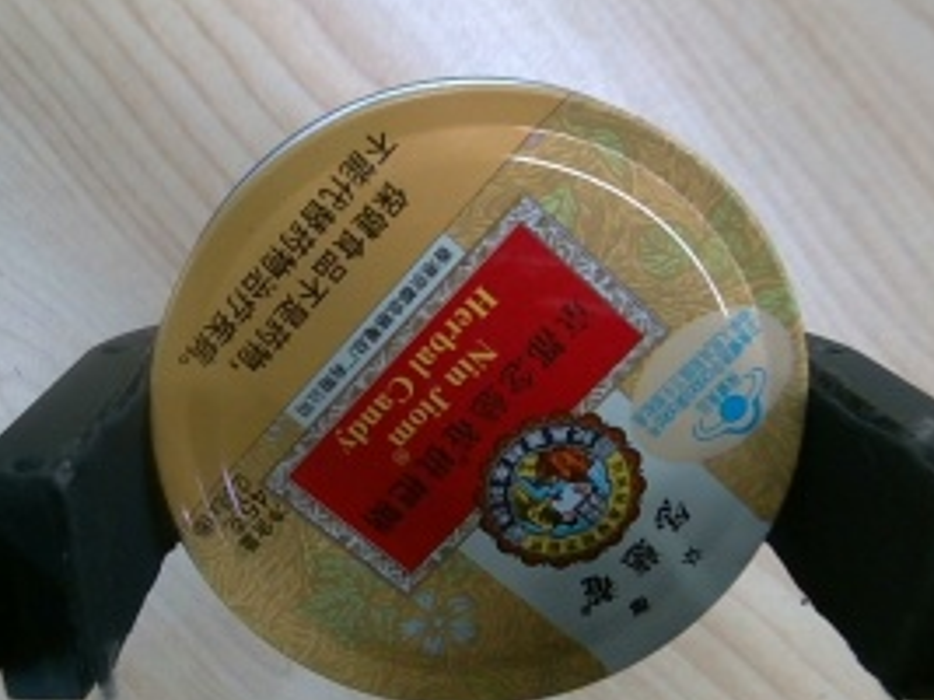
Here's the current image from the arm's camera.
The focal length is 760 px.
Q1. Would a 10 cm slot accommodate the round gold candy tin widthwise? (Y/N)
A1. Y

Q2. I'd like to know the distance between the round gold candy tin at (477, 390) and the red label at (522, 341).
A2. approx. 0.7 cm

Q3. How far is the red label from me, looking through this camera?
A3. approx. 7.6 cm

